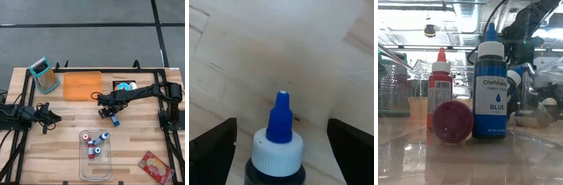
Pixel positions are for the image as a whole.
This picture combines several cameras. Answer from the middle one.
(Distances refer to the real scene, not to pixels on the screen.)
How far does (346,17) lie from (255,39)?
48 mm

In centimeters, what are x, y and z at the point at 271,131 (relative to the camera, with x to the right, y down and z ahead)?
(-0.5, 1.9, 8.7)

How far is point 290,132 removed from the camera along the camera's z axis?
0.292 ft

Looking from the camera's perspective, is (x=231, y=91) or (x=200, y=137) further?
(x=231, y=91)

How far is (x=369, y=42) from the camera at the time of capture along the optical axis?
9.7 cm

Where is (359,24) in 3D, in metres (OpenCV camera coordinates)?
(0.040, -0.035, 0.095)

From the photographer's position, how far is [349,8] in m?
0.09

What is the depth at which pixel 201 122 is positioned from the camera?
0.11 metres

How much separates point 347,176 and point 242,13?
0.322 feet

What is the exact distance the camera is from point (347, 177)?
0.291ft

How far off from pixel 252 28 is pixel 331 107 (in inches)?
2.49

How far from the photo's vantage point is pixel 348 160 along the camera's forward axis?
3.42 inches

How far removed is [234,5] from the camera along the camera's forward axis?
3.66 inches

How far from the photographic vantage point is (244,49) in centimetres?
9.9

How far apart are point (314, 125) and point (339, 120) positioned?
15 millimetres

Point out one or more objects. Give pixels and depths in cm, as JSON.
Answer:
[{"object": "blue bottle", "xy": [276, 144], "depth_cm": 8.5}]

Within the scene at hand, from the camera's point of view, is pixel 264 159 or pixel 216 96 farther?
pixel 216 96
